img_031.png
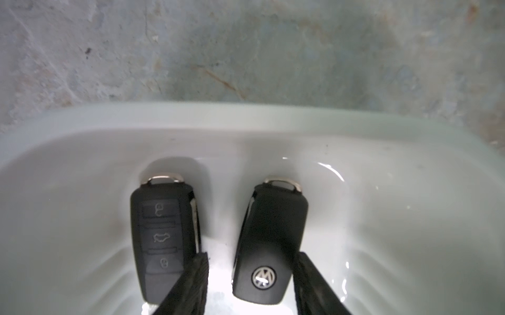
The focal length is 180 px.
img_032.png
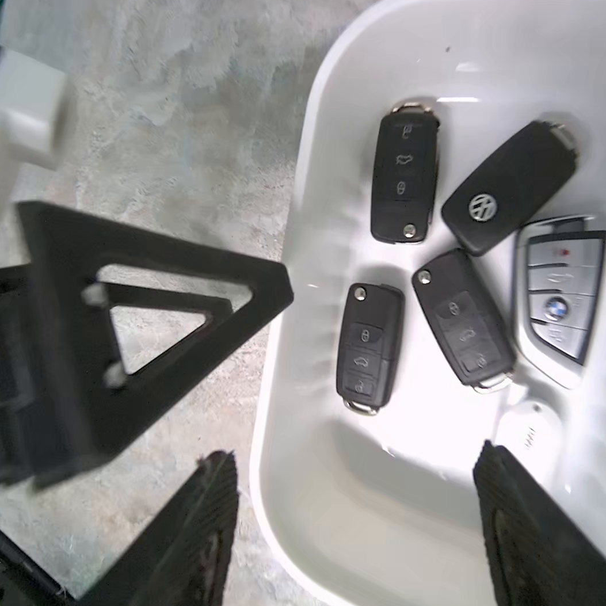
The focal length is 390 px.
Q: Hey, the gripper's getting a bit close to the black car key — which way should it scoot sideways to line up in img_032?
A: Right.
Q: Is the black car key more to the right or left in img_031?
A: Left.
